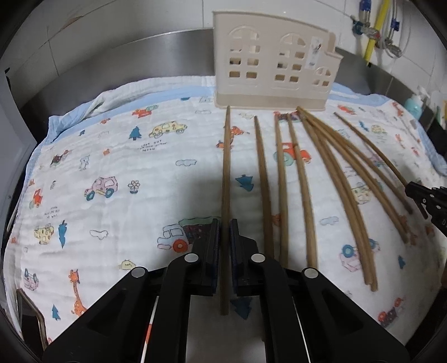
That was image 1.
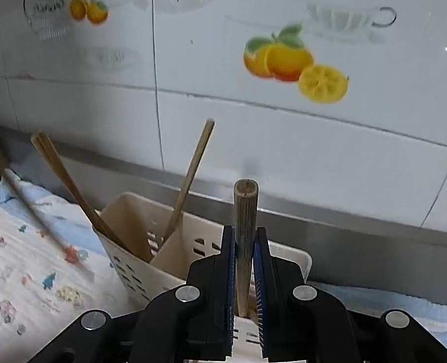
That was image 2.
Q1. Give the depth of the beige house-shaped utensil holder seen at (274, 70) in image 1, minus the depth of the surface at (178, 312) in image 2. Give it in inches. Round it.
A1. 4 inches

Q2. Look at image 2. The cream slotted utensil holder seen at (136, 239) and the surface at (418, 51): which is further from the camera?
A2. the cream slotted utensil holder seen at (136, 239)

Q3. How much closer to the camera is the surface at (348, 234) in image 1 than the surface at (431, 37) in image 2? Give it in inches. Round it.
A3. 3 inches

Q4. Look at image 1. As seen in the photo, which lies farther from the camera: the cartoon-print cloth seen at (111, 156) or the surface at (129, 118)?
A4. the surface at (129, 118)

